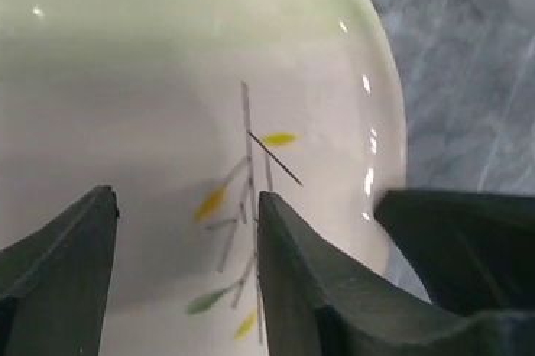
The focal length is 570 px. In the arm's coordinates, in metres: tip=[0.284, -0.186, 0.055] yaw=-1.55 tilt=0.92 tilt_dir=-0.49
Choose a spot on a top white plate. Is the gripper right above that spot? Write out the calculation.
Top white plate: at (23, 12)
Going straight down, the gripper lands at: (134, 181)
Error right in the picture ≈ -0.033 m
Error up in the picture ≈ 0.050 m
Picture right, in the arm's axes = (cos(yaw), sin(yaw)) = (cos(-1.55), sin(-1.55)) = (0.021, -1.000)
Picture up, in the arm's axes = (-sin(yaw), cos(yaw)) = (1.000, 0.021)
Move = error right × picture right + error up × picture up = -0.033 × (0.021, -1.000) + 0.050 × (1.000, 0.021) = (0.049, 0.034) m
New position = tip + move = (0.284, -0.186) + (0.049, 0.034) = (0.333, -0.152) m
Length of the move = √(0.049² + 0.034²) = 0.060 m
Lined up (within 0.02 m)? 0.060 ≥ 0.02, so no
